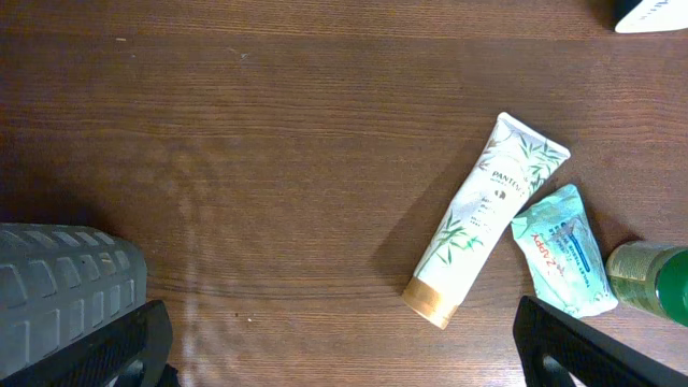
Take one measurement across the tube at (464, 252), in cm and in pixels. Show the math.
Real size ≈ 21.2 cm
Edges: (426, 318), (536, 132)
Size in pixels = sqrt((536 - 426)^2 + (318 - 132)^2) = 216 px
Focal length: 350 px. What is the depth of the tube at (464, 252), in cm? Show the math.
Depth = focal length * real size / size in pixels = 350 * 21.2 / 216 = 34.4 cm
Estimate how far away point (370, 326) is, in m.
0.351
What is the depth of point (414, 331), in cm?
35.1
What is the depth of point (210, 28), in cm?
35.8
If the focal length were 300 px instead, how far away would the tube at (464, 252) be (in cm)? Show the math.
Depth = focal length * real size / size in pixels = 300 * 21.2 / 216 = 29.4 cm
